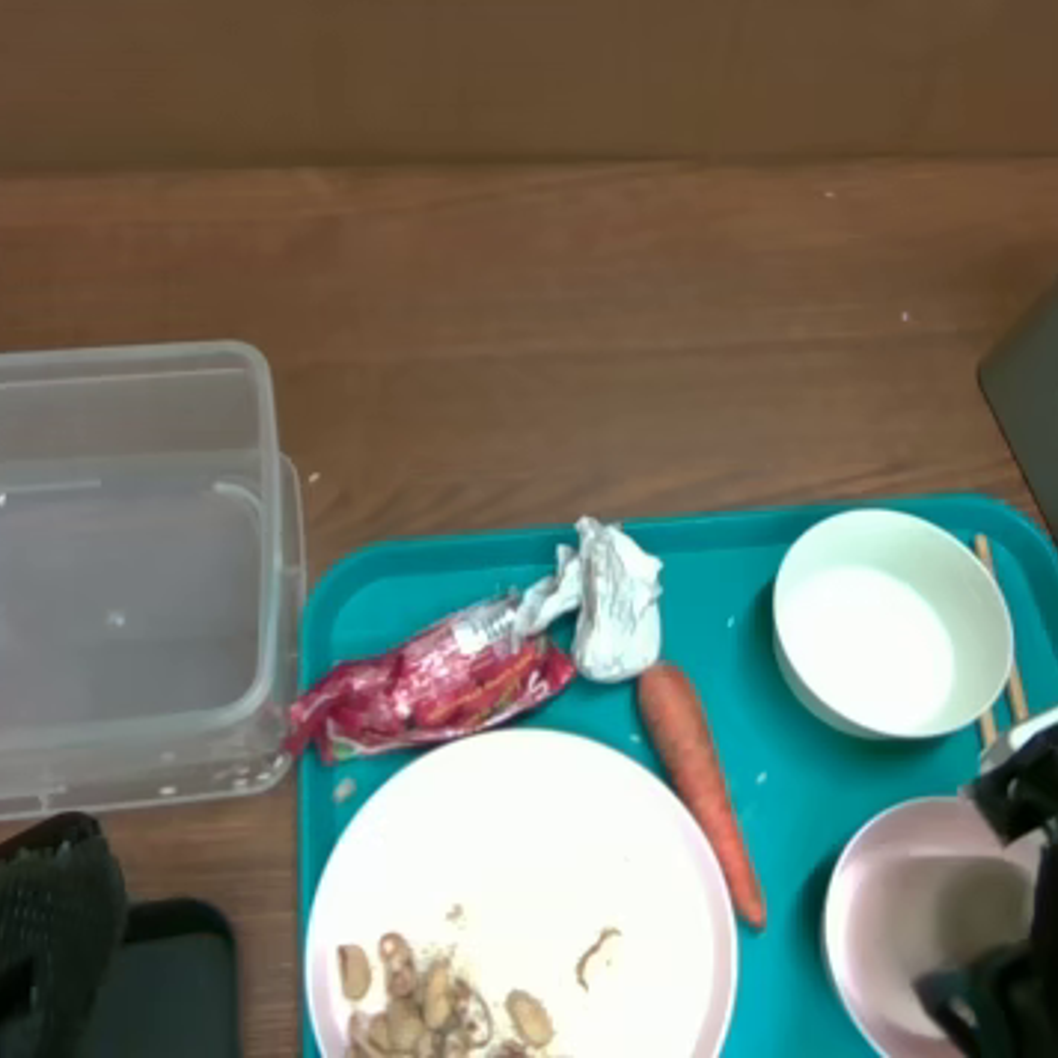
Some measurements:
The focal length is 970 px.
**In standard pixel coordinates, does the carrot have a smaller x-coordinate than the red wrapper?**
No.

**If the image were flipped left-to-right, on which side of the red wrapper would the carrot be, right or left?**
Left.

